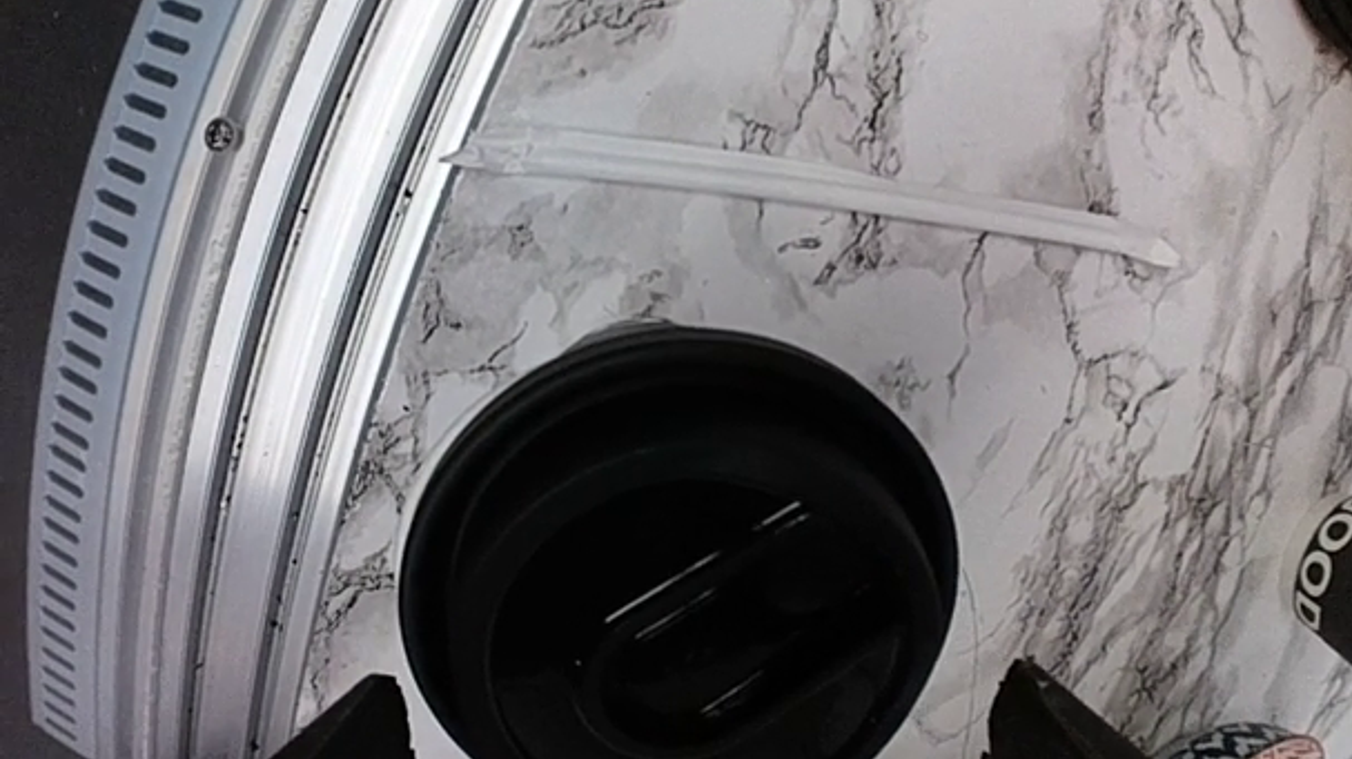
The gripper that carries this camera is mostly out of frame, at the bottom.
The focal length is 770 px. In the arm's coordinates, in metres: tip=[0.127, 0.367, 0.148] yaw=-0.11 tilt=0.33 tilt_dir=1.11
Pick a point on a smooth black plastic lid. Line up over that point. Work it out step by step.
Smooth black plastic lid: at (680, 564)
Going straight down, the gripper lands at: (693, 683)
Gap right in the picture ≈ -0.001 m
Gap up in the picture ≈ 0.020 m
Picture right, in the arm's axes = (cos(yaw), sin(yaw)) = (cos(-0.11), sin(-0.11)) = (0.994, -0.110)
Picture up, in the arm's axes = (-sin(yaw), cos(yaw)) = (0.110, 0.994)
Move = gap right × picture right + gap up × picture up = -0.001 × (0.994, -0.110) + 0.020 × (0.110, 0.994) = (0.001, 0.020) m
Goal = tip + move = (0.127, 0.367) + (0.001, 0.020) = (0.128, 0.387) m
Distance to move = √(0.001² + 0.020²) = 0.02002 m
Lined up before the move (within 0.02 m)? 0.02002 ≥ 0.02, so no
